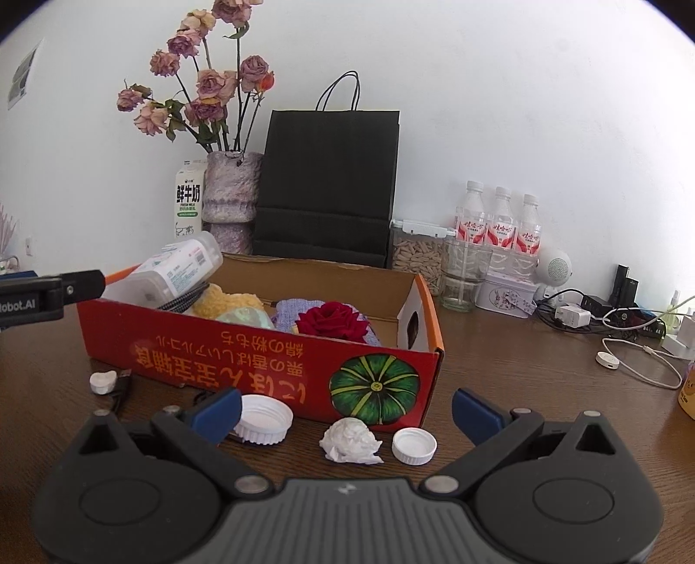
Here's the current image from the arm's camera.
Camera-to-surface at (547, 183) range?
1) 3725 mm
2) 550 mm
3) 1968 mm
4) 1040 mm
2)
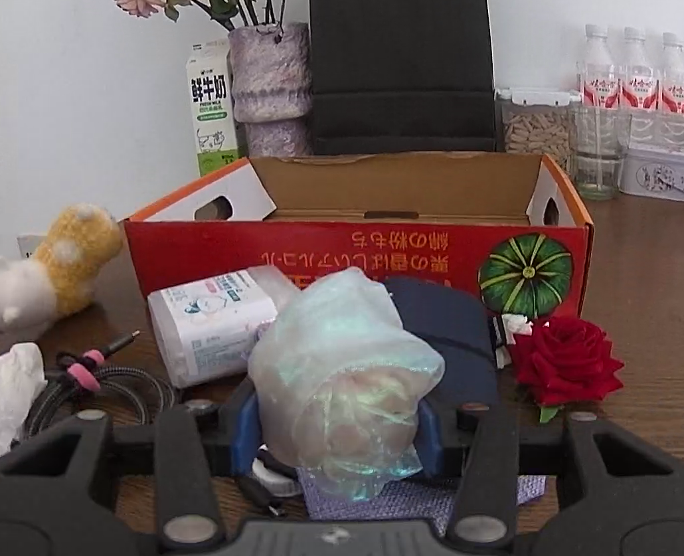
Camera-to-surface at (388, 145) range?
1) 661 mm
2) 356 mm
1)
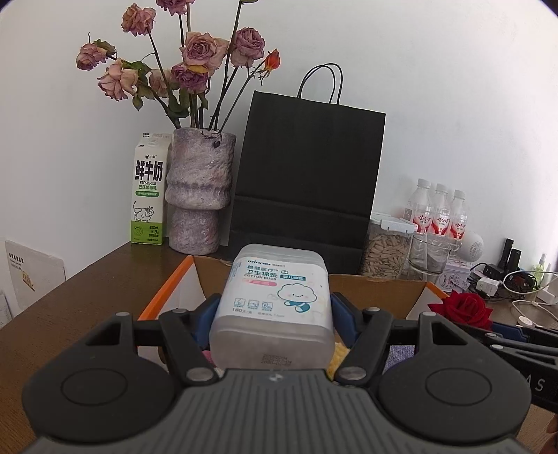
Camera-to-surface at (59, 165) range?
1) 545 mm
2) 243 mm
3) 364 mm
1)
